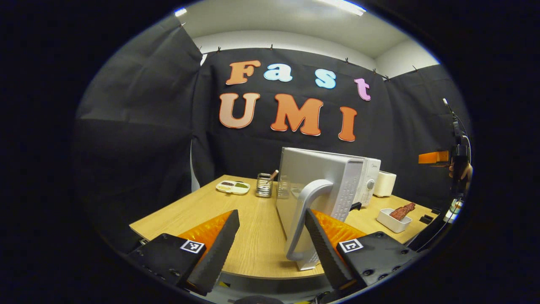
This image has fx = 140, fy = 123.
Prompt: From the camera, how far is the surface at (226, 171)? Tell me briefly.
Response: 102.0 cm.

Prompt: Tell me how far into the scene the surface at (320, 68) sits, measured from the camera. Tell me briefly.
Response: Somewhere near 89.0 cm.

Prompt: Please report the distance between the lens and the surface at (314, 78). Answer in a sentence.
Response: I'd estimate 89.9 cm.

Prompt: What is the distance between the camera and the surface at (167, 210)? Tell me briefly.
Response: Close to 28.4 cm.

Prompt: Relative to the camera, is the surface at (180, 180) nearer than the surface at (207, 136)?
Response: yes

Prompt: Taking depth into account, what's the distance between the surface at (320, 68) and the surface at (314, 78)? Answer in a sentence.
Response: They're about 16.0 cm apart.

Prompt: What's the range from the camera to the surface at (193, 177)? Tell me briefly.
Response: About 102.1 cm from the camera.

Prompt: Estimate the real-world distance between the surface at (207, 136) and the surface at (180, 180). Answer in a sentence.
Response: I'd say 46.2 cm.

